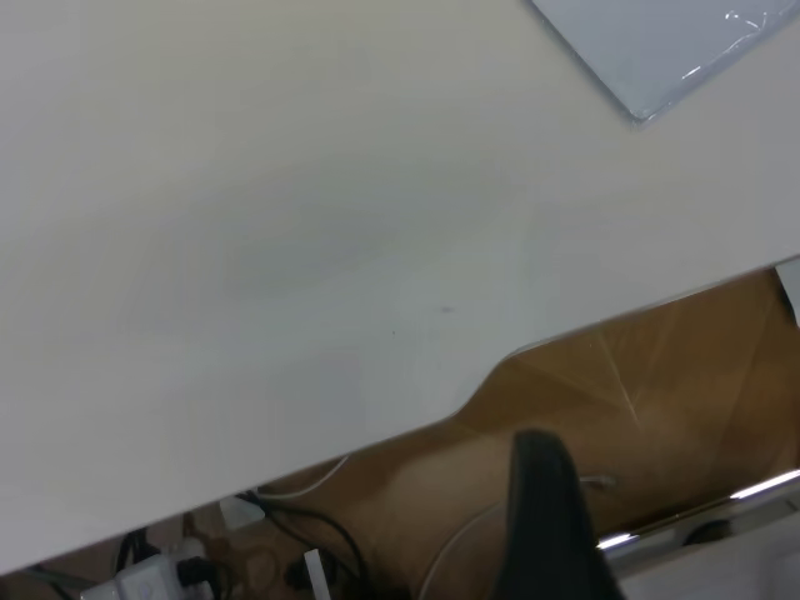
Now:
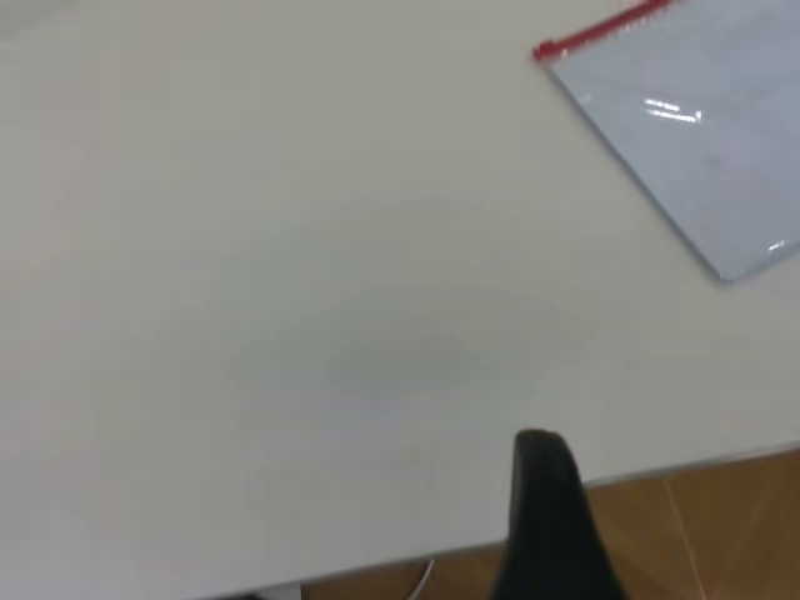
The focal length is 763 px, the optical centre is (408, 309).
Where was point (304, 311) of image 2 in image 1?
[192, 207]
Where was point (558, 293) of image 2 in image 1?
[466, 154]
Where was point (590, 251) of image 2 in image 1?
[496, 102]
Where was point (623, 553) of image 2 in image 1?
[551, 371]
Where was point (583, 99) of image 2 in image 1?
out of view
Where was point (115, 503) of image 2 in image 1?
[21, 441]
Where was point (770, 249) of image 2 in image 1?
[684, 77]
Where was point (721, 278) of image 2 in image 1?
[634, 116]
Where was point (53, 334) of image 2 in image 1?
out of view
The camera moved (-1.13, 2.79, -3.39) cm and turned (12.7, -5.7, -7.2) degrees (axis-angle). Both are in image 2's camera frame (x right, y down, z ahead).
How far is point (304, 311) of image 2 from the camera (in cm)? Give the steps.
Same point in image 1: (192, 207)
Lens distortion: small
With the camera's turn undone = (192, 207) rotated by (-12.7, 5.7, 7.2) degrees = (277, 356)
Parallax in y = 356 - 311 = 45 px
Pixels from centre = 356 - 309 = 47 px
Depth = (focal length * move down - pixels from centre * move ahead) / parallax = (763 * 2.79 - 47 * (-3.39)) / 45 = (2128.77 - (-159.33)) / 45 = 2288.1 / 45 = 50.8 cm
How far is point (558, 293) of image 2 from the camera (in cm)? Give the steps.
Same point in image 1: (466, 154)
Lens distortion: small
With the camera's turn undone = (466, 154) rotated by (-12.7, 5.7, 7.2) degrees = (550, 337)
Parallax in y = 337 - 293 = 44 px
Pixels from centre = 337 - 309 = 28 px
Depth = (focal length * move down - pixels from centre * move ahead) / parallax = (763 * 2.79 - 28 * (-3.39)) / 44 = (2128.77 - (-94.92)) / 44 = 2223.69 / 44 = 50.5 cm
